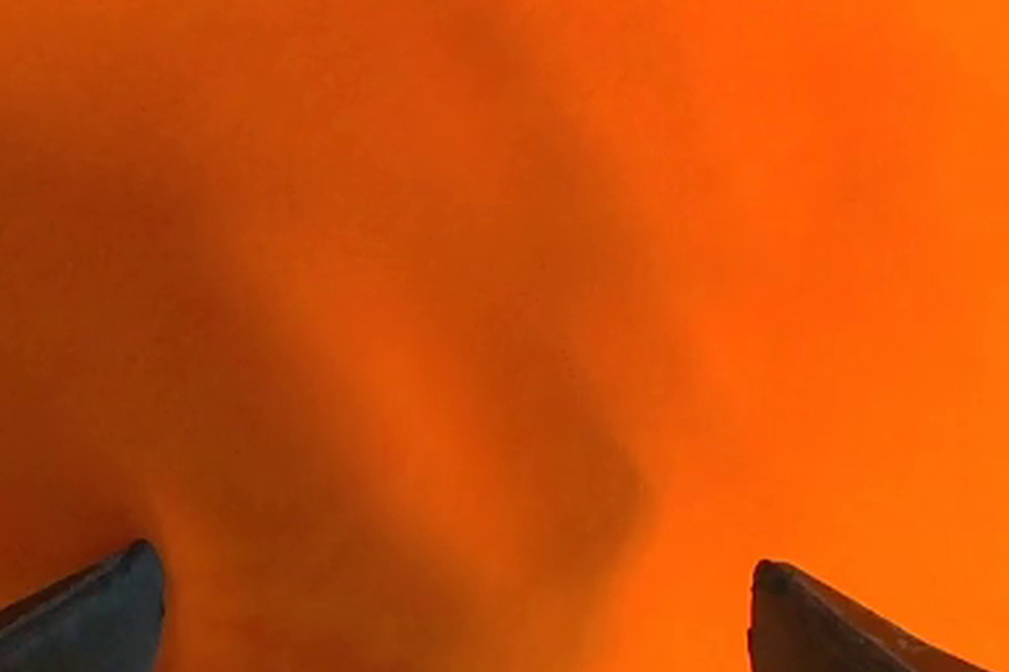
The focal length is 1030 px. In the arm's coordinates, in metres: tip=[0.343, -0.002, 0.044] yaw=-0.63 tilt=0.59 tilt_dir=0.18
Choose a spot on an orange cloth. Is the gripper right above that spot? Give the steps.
Orange cloth: pixel (482, 234)
Going straight down, the gripper lands at: (424, 539)
Offset right in the image ~ 0.011 m
Offset up in the image ~ 0.045 m
Image right, in the arm's axes = (cos(yaw), sin(yaw)) = (cos(-0.63), sin(-0.63)) = (0.808, -0.589)
Image up, in the arm's axes = (-sin(yaw), cos(yaw)) = (0.589, 0.808)
Move = offset right * image right + offset up * image up = 0.011 * (0.808, -0.589) + 0.045 * (0.589, 0.808) = (0.035, 0.030) m
Goal = tip + move = (0.343, -0.002) + (0.035, 0.030) = (0.378, 0.028) m
Distance to move = sqrt(0.035**2 + 0.030**2) = 0.046 m
Lined up (within 0.02 m)? 0.046 >= 0.02, so no
